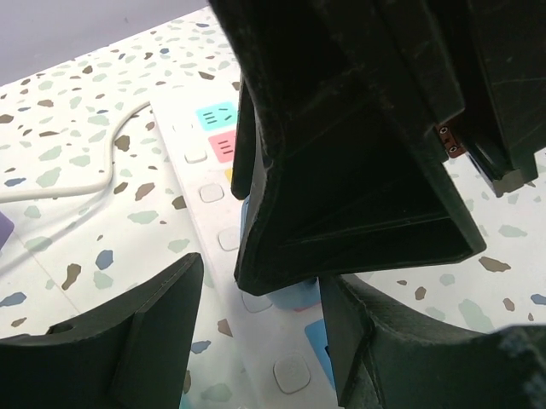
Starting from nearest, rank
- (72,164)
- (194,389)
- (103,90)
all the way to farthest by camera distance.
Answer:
(194,389)
(72,164)
(103,90)

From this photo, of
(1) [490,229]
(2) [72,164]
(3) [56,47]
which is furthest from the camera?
(3) [56,47]

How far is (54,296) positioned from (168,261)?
0.239ft

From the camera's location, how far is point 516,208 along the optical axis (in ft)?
0.836

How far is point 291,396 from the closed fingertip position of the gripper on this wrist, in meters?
0.080

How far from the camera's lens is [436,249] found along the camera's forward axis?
90 millimetres

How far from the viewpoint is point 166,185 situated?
27.3 cm

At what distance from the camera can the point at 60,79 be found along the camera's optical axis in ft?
1.259

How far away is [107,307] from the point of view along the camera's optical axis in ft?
0.286

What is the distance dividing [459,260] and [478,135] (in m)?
0.033

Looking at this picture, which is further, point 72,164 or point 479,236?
point 72,164

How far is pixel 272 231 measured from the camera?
0.091m

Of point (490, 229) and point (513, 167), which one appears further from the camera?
point (490, 229)

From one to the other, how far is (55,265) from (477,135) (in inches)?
9.97

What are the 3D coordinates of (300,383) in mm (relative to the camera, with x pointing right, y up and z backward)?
(12, -94, -177)

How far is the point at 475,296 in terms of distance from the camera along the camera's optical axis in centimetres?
20.8

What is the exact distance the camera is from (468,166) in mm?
285

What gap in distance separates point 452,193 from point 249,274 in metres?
0.068

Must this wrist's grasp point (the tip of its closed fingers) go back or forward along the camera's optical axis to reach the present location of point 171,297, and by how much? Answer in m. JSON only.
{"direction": "back", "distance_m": 0.046}

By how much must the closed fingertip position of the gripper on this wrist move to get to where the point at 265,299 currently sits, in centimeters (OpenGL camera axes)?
(0.0, -3.3, -5.9)

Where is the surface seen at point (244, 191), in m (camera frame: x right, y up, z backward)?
(-0.015, 0.007, -0.150)

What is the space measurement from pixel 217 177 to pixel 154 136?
117mm

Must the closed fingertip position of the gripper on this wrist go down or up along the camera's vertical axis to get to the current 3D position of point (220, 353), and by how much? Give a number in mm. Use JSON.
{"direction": "down", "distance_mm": 58}

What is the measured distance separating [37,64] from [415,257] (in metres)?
0.499

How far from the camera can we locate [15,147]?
304mm

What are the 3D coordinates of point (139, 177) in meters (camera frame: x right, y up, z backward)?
(-0.117, 0.025, -0.279)

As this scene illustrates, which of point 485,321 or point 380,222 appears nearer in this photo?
point 380,222
